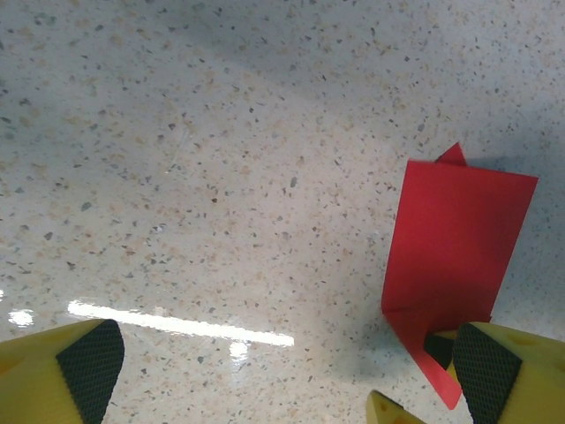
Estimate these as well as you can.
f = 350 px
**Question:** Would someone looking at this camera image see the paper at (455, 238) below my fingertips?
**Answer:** No.

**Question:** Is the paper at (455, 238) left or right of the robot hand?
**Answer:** The answer is right.

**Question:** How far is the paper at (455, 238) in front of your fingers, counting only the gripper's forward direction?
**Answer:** 13 cm along the approach axis.

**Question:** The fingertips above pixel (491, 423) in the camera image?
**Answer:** Yes.

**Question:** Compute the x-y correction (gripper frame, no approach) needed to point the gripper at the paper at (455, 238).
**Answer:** Go 11 cm to the right and 5 cm down.

